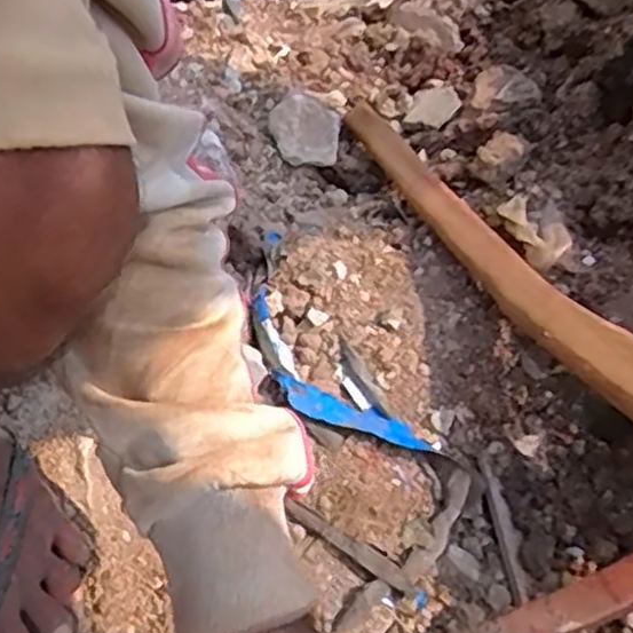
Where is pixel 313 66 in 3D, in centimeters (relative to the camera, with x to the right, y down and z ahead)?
(-0.7, -30.5, 92.9)

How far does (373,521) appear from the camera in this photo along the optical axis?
56.2 centimetres

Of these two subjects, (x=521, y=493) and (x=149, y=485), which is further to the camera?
(x=521, y=493)

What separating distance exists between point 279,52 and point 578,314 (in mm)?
537

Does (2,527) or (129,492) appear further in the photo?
(2,527)

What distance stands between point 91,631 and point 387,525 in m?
0.211

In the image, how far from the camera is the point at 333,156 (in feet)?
2.689

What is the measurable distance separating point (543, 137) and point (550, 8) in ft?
0.641

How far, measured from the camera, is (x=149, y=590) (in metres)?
0.510

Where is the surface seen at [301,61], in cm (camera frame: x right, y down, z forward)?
(-2.0, -31.3, 92.8)

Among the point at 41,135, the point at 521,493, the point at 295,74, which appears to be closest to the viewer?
the point at 41,135

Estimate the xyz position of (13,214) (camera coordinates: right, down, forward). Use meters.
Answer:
(-0.061, -0.020, 0.146)

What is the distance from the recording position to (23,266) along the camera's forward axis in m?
0.152

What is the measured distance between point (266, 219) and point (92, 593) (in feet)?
1.197

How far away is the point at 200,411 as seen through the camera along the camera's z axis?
32.7 centimetres

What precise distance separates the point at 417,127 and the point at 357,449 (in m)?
0.445

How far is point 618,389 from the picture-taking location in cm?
53.0

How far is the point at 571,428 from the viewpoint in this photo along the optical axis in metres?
0.606

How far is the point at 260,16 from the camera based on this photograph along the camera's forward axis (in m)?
1.025

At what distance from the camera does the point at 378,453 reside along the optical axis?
1.925 ft

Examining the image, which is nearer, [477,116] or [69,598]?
[69,598]

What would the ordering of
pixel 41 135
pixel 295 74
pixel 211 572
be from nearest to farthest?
1. pixel 41 135
2. pixel 211 572
3. pixel 295 74

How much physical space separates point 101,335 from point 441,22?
2.470 ft
